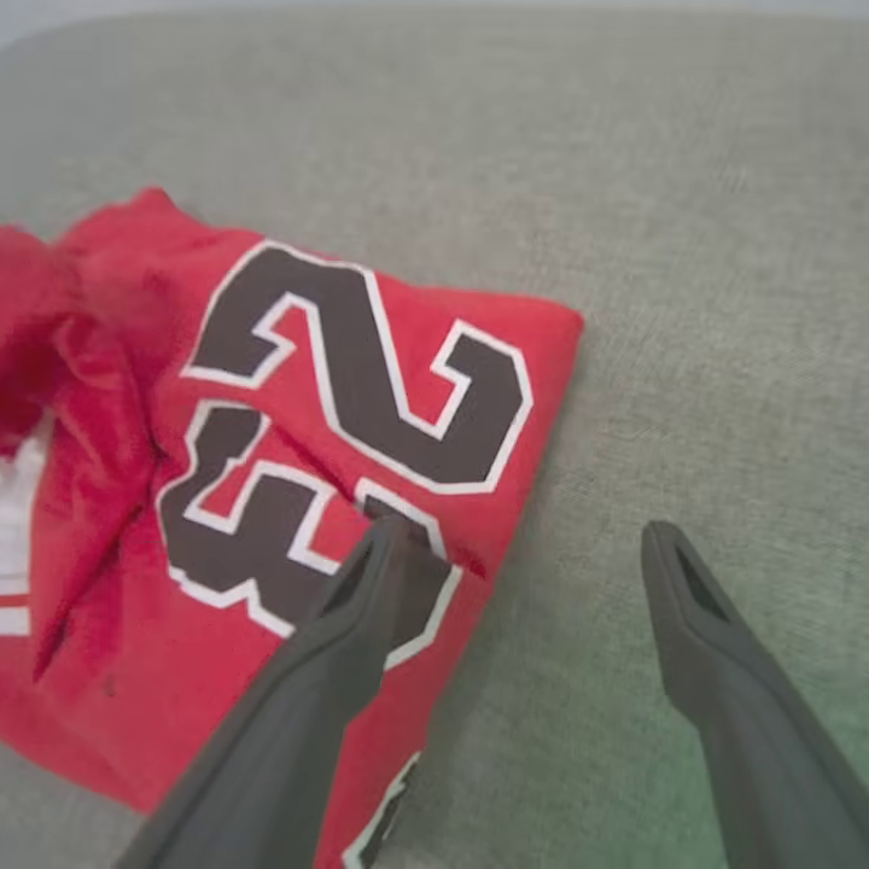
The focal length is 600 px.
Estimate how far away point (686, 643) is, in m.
0.09
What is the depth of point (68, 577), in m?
0.13
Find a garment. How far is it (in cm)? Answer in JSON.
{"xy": [186, 390], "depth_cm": 13.0}
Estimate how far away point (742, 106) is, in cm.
20.4
